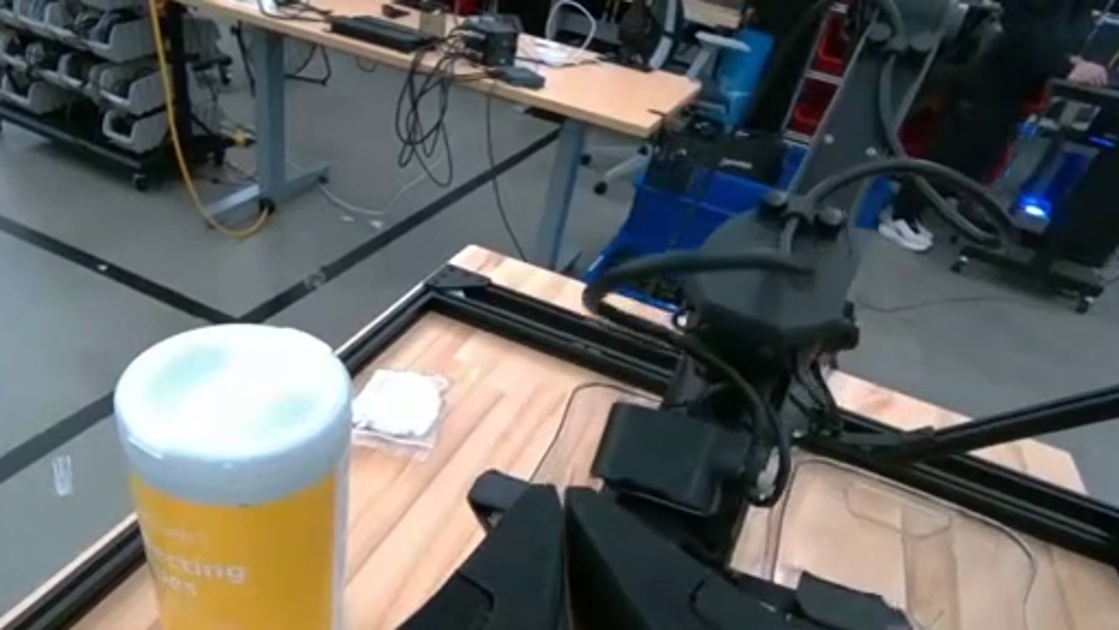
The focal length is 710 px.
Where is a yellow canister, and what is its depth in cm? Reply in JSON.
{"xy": [234, 394], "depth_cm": 32.6}
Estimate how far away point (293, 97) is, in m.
3.956
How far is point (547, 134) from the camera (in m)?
4.138
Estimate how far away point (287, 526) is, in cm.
33.1
